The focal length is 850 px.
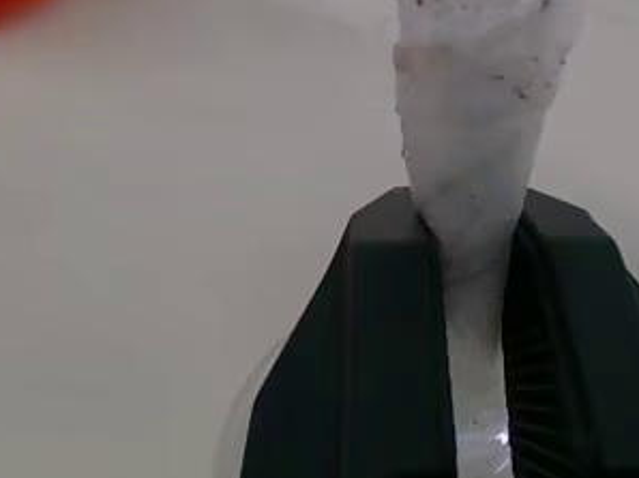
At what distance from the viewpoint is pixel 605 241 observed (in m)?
0.076

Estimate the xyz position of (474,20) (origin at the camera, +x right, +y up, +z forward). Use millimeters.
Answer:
(14, 19, 74)

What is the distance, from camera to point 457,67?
0.242ft

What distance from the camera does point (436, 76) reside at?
7.4 centimetres

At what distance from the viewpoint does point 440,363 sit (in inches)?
2.56

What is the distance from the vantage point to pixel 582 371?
0.215 ft

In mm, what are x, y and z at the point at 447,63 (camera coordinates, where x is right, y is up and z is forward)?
(11, 15, 74)

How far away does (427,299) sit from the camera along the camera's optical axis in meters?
0.069

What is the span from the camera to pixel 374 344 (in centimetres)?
6.6

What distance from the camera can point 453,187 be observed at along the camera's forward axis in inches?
3.07

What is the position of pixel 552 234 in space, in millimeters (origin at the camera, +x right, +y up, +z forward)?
(21, 0, 76)

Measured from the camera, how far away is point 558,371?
0.220 feet
